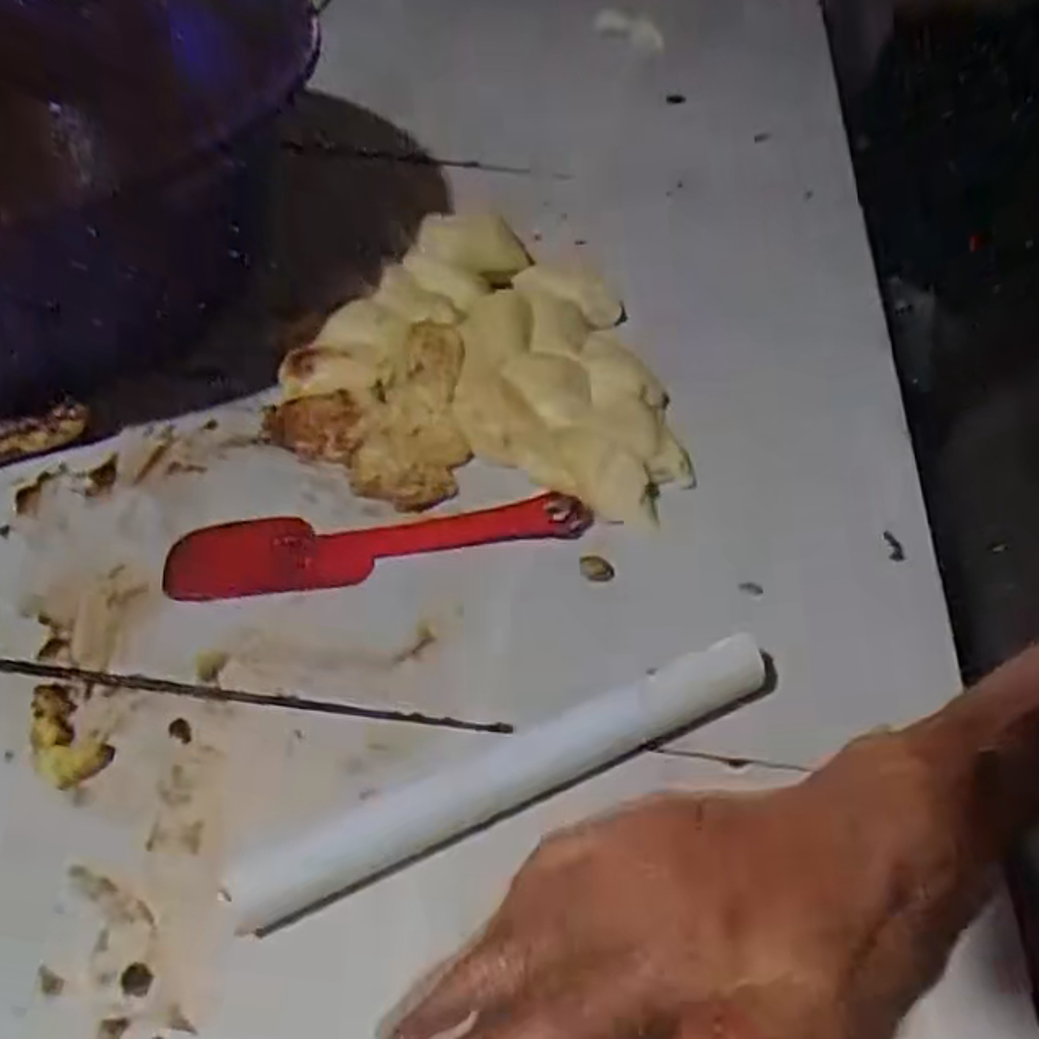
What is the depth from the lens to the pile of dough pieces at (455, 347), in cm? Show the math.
Edge pixels: (267, 425), (671, 425)
Physical span across the line of sight ≈ 23.8 cm
Span in the image = 671 − 267 = 404 px
Focal length ≈ 980 px
Depth = focal length × physical span / span in the image = 980 × 23.8 / 404 = 57.7 cm
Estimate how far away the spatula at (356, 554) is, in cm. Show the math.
Edge pixels: (163, 565), (592, 524)
Physical span across the line of sight ≈ 21.3 cm
Span in the image = √((592 − 163)² + (565 − 524)²) = 431 px
Depth = focal length × physical span / span in the image = 980 × 21.3 / 431 = 48.4 cm
